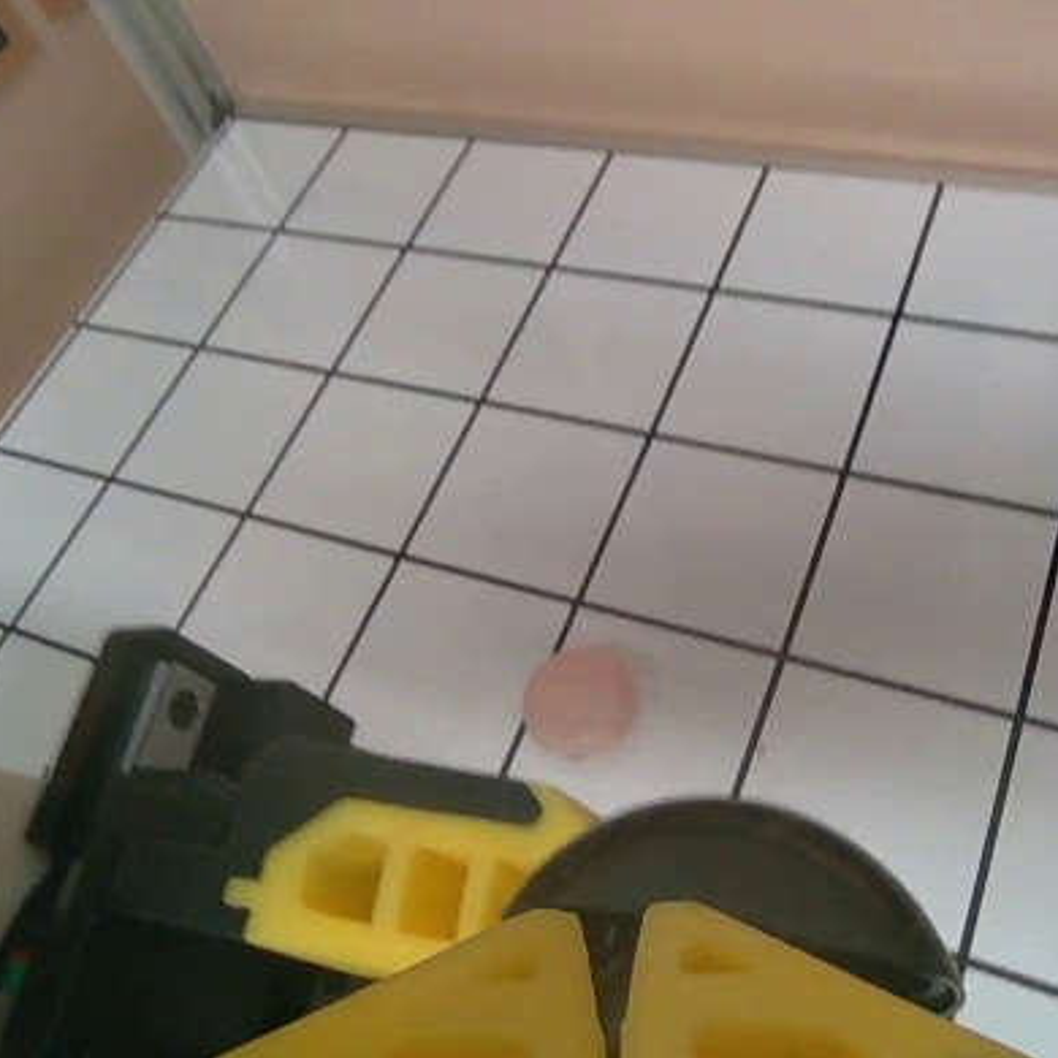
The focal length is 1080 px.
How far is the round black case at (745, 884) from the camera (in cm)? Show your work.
True size ~ 3.8 cm
Opposite edges: (569, 844), (934, 928)
Size in pixels = sqrt((934 - 569)**2 + (928 - 844)**2) = 375 px
Distance from the camera = focal length * true size / size in pixels = 1080 * 3.8 / 375 = 10.9 cm
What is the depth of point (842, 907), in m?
0.106
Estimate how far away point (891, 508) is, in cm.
49.6
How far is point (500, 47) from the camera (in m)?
0.674
